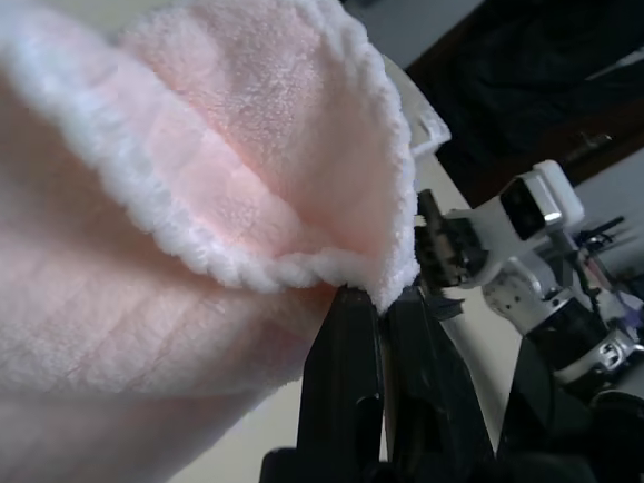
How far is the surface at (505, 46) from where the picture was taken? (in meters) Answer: Roughly 1.20 m from the viewpoint.
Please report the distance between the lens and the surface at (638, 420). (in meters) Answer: I'd say 0.32 m.
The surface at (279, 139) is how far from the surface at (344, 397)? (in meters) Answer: Straight line: 0.08 m.
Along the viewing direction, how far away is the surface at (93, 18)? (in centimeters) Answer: The surface at (93, 18) sits about 32 cm away.
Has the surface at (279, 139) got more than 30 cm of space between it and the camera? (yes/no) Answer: no
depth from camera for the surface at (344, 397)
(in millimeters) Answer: It's about 74 mm away.
